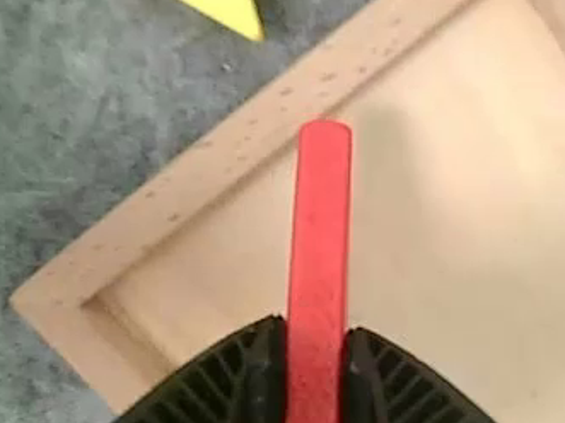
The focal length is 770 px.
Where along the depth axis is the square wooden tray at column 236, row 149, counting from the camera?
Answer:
5.6 inches
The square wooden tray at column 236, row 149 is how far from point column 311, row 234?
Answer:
1.1 inches
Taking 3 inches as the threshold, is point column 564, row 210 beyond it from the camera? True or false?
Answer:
true
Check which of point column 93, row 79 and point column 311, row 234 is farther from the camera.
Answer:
point column 93, row 79
